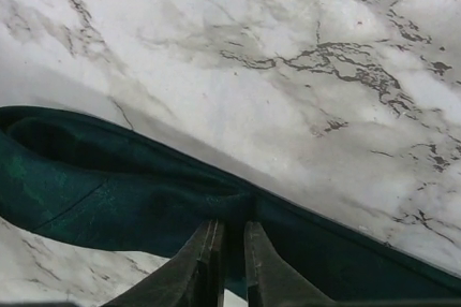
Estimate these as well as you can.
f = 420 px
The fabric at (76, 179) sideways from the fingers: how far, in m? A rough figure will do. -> From here, 0.05 metres left.
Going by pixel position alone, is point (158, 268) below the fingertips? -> Yes.
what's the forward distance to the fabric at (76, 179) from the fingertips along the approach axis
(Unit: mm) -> About 10 millimetres.
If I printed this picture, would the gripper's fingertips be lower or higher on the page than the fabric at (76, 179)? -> The gripper's fingertips are lower in the picture.
